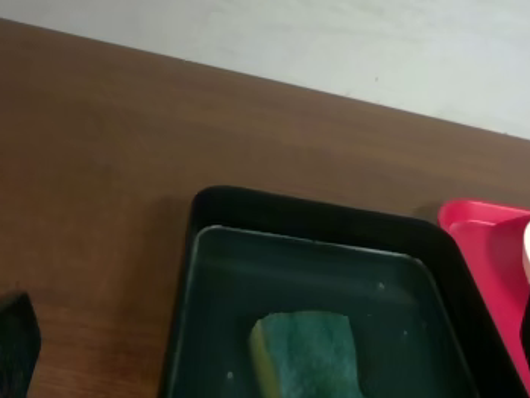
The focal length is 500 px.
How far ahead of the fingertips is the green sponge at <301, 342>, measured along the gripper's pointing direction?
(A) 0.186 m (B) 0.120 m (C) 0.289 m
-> B
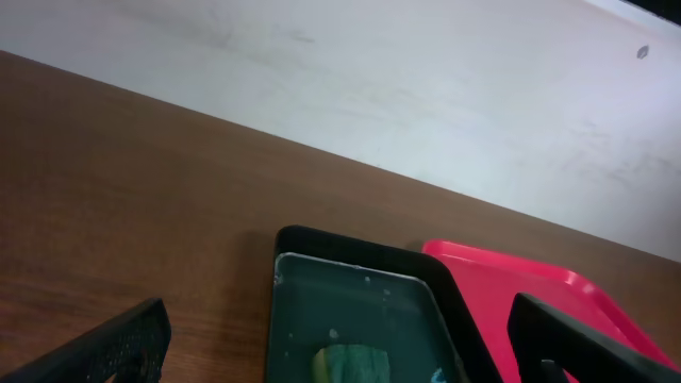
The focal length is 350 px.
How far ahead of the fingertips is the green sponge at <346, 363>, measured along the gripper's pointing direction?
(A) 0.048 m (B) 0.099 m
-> B
